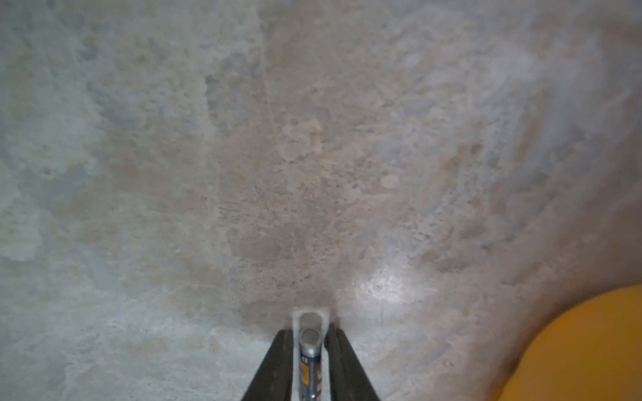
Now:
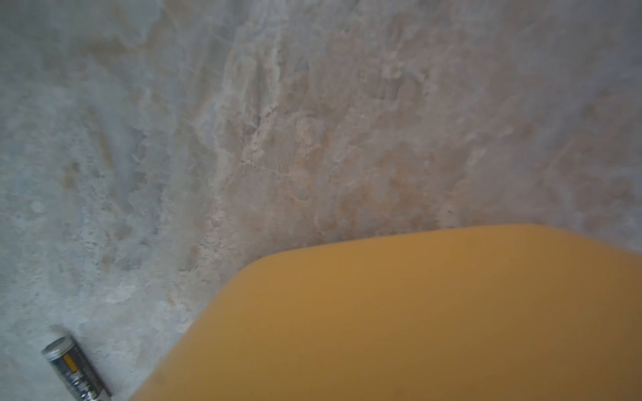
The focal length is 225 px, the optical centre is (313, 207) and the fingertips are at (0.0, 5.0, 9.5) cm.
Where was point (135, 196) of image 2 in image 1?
[518, 198]
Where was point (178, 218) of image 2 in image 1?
[546, 231]
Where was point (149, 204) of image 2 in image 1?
[527, 210]
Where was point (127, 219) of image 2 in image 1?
[488, 219]
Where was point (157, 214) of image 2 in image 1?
[526, 222]
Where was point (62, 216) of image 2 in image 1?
[414, 199]
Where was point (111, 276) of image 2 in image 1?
[418, 274]
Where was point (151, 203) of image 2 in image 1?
[530, 209]
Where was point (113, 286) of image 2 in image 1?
[411, 285]
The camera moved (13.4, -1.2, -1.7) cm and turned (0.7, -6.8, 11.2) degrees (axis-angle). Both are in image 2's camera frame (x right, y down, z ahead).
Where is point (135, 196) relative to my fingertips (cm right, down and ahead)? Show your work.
In image 1: (518, 198)
Lens distortion: small
Without the rotation = (518, 198) rotated by (-0.7, 6.8, -11.2) degrees = (566, 152)
Disparity in x = 566 - 135 = 431 px
Pixels from centre = 566 - 313 = 253 px
Depth = (focal length · move right - pixels from centre · move ahead) / disparity = (225 · 13.4 - 253 · (-1.7)) / 431 = (3015 - (-430.1)) / 431 = 3445.1 / 431 = 8.0 cm
Right of the camera = (x - centre x) · depth / focal length = (135 - 313) · 8.0 / 225 = -6.3 cm
Down from the camera = (y - centre y) · depth / focal length = (196 - 207) · 8.0 / 225 = -0.4 cm
Offset = (right, down, depth) - fingertips = (-6.3, -0.4, 8.0) - (0.0, 5.0, 9.5) = (-6.3, -5.4, -1.5) cm
Is that point where the fingertips would close? no
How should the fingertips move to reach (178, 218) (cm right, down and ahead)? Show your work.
In image 1: (546, 231)
Lens distortion: small
Without the rotation = (546, 231) rotated by (-0.7, 6.8, -11.2) degrees = (610, 182)
Disparity in x = 610 - 178 = 432 px
Pixels from centre = 610 - 313 = 297 px
Depth = (focal length · move right - pixels from centre · move ahead) / disparity = (225 · 13.4 - 297 · (-1.7)) / 432 = (3015 - (-504.9)) / 432 = 3519.9 / 432 = 8.1 cm
Right of the camera = (x - centre x) · depth / focal length = (178 - 313) · 8.1 / 225 = -4.9 cm
Down from the camera = (y - centre y) · depth / focal length = (218 - 207) · 8.1 / 225 = 0.4 cm
Offset = (right, down, depth) - fingertips = (-4.9, 0.4, 8.1) - (0.0, 5.0, 9.5) = (-4.9, -4.6, -1.4) cm
Is that point where the fingertips would close? no
